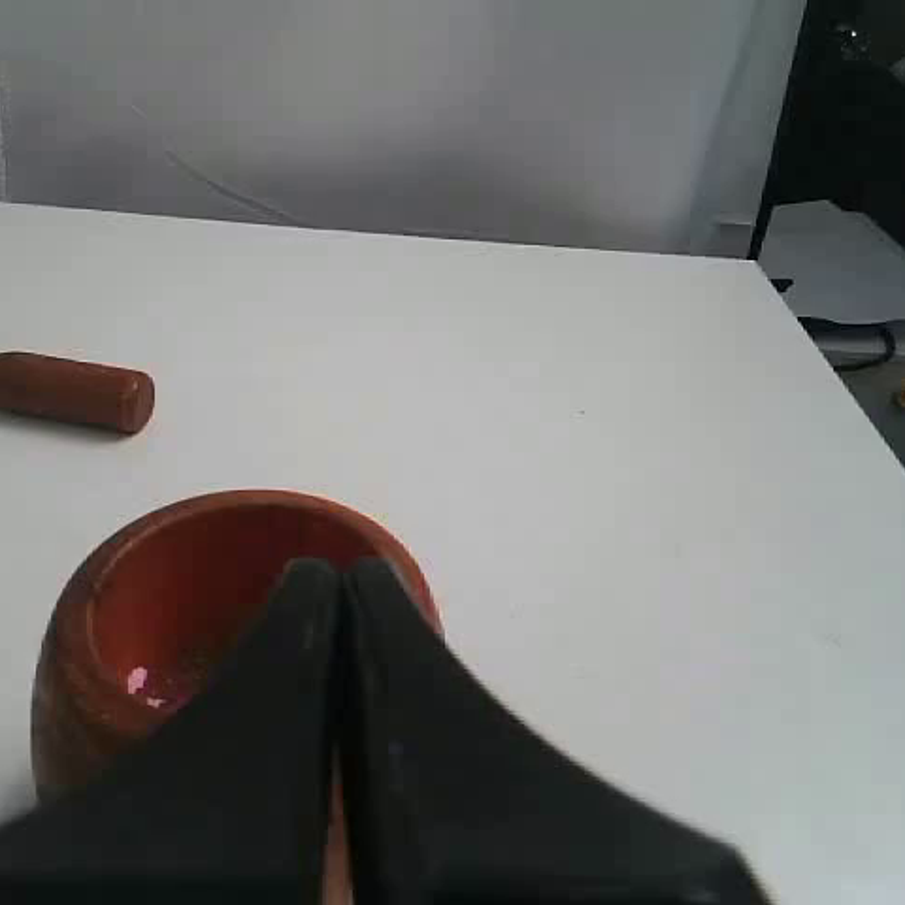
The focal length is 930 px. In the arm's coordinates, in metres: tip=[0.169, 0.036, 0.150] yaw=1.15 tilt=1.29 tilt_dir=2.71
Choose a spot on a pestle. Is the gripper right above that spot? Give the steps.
Pestle: pixel (14, 383)
Spot straight below the gripper: below the image
Error right in the image: about -0.143 m
Error up in the image: about 0.303 m
Image right, in the arm's axes = (cos(yaw), sin(yaw)) = (cos(1.15), sin(1.15)) = (0.408, 0.913)
Image up, in the arm's axes = (-sin(yaw), cos(yaw)) = (-0.913, 0.408)
Move = error right * image right + error up * image up = -0.143 * (0.408, 0.913) + 0.303 * (-0.913, 0.408) = (-0.335, -0.007) m
Goal = tip + move = (0.169, 0.036) + (-0.335, -0.007) = (-0.166, 0.029) m
Length of the move = sqrt((-0.335)^2 + (-0.007)^2) = 0.335 m
Lined up (within 0.02 m)? 0.335 >= 0.02, so no
